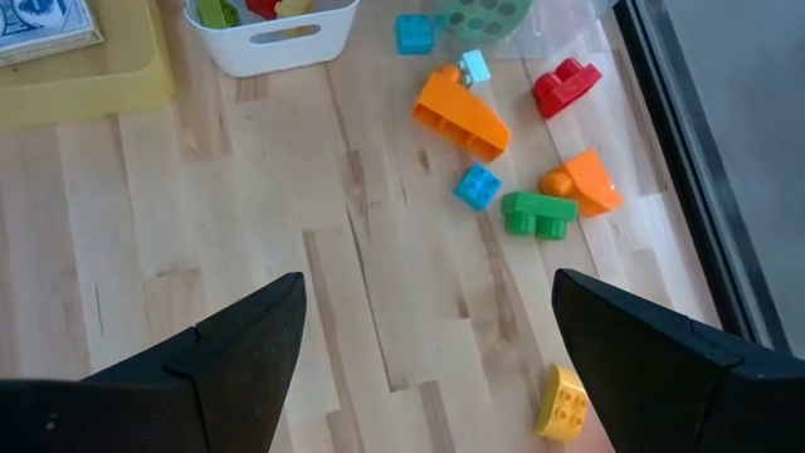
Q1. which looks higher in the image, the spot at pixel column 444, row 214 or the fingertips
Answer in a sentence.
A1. The spot at pixel column 444, row 214 is higher in the image.

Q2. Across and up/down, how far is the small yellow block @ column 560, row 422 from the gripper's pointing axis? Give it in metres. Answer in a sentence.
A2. The sideways and vertical offset from the gripper's axis to the small yellow block @ column 560, row 422 is 0.130 m to the right and 0.234 m down.

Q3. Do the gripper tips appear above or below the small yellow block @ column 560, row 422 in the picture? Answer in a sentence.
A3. In the picture, the gripper tips are above the small yellow block @ column 560, row 422.

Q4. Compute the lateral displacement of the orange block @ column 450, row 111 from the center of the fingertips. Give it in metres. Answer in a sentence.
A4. The left-right offset of the orange block @ column 450, row 111 with respect to the end effector is 0.035 m to the right.

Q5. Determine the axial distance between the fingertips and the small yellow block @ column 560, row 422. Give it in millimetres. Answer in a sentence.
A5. For the fingertips to be even with the small yellow block @ column 560, row 422, the arm must advance 178 mm.

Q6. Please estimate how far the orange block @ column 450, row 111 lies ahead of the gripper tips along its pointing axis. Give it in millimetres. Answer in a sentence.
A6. Measured along the approach axis, the fingertips are short of the orange block @ column 450, row 111 by 295 mm.

